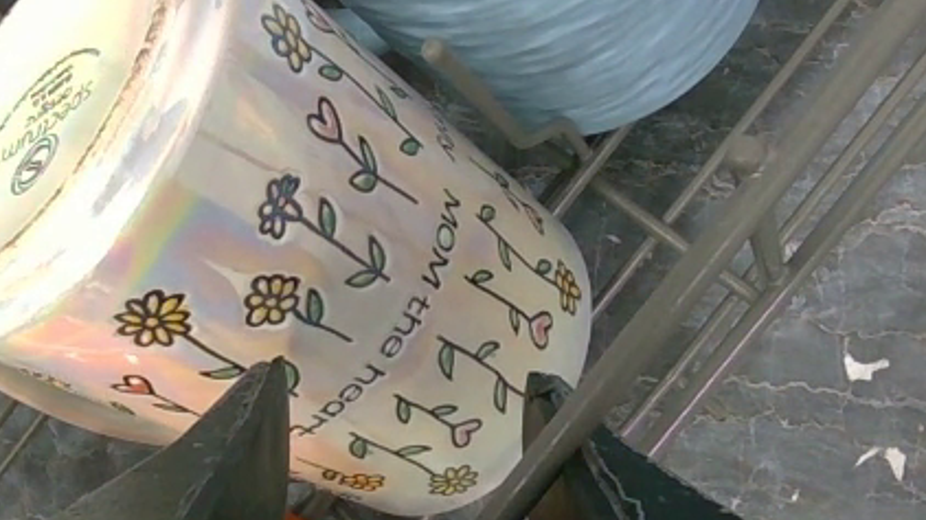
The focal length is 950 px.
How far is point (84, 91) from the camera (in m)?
0.16
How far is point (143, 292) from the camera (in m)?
0.15
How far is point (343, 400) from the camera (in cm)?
18.4
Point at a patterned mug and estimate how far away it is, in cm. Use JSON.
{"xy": [205, 205], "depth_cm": 14.9}
